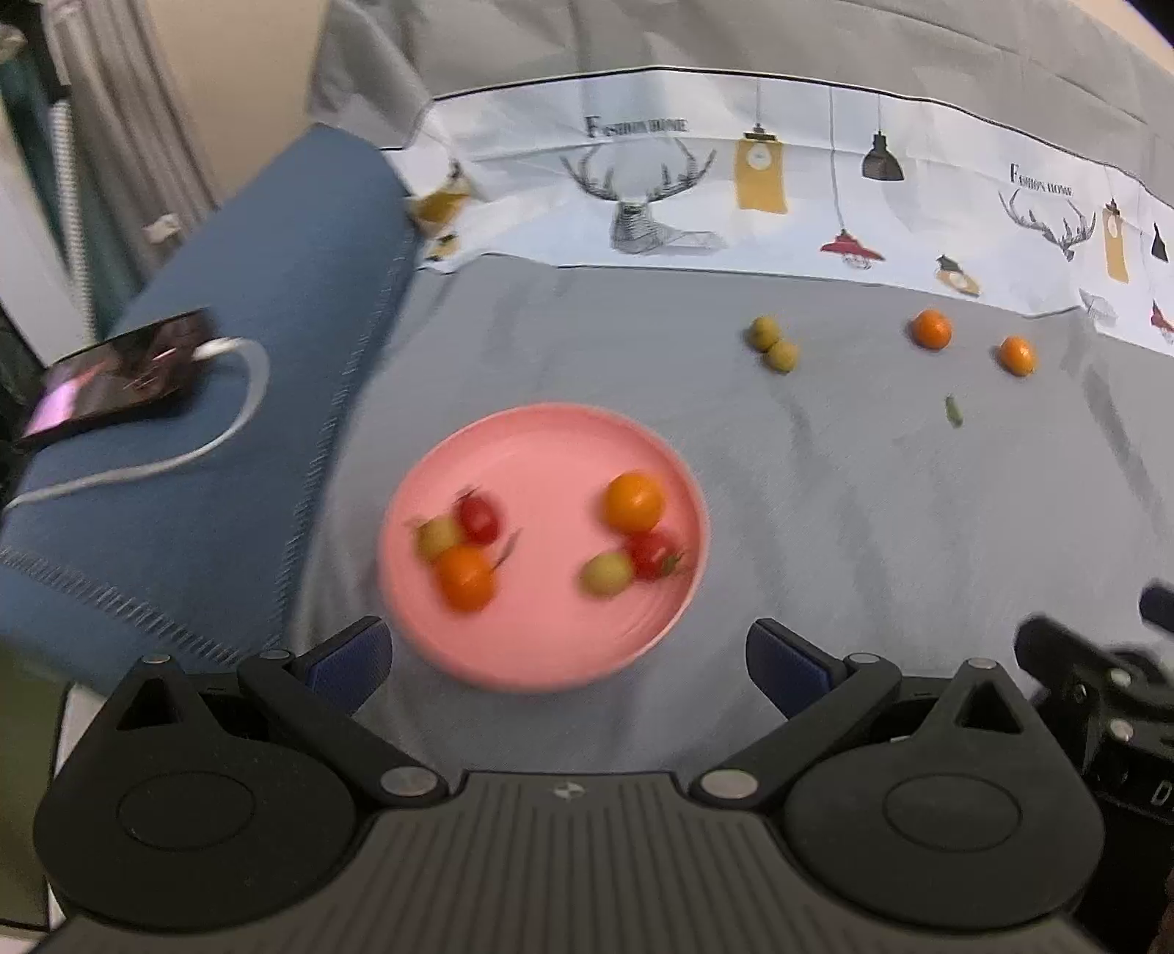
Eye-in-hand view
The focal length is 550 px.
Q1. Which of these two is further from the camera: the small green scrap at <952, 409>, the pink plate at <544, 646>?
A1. small green scrap

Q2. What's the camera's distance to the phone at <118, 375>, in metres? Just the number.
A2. 0.234

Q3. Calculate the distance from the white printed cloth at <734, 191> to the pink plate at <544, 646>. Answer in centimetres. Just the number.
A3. 55.7

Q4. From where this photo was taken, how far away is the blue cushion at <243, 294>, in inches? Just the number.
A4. 12.2

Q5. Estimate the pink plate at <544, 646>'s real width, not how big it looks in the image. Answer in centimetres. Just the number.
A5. 19.8

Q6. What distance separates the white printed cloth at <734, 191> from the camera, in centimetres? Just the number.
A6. 56.2

